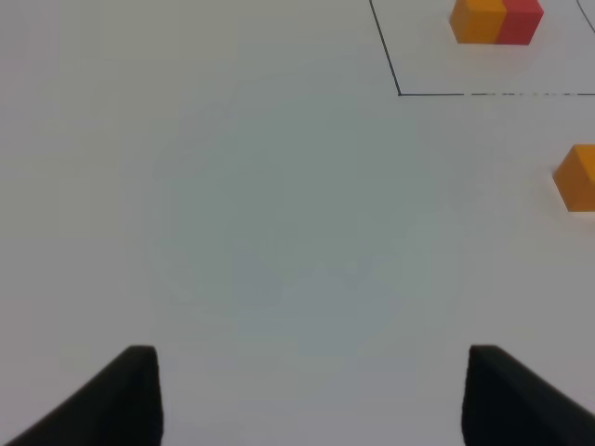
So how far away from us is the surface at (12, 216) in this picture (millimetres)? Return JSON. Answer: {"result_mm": 346}
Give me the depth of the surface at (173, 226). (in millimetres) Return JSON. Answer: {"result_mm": 352}
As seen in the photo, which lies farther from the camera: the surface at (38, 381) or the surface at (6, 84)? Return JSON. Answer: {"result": "surface at (6, 84)"}
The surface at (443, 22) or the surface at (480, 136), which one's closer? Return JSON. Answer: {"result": "surface at (480, 136)"}
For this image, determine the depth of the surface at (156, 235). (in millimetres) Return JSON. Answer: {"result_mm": 346}
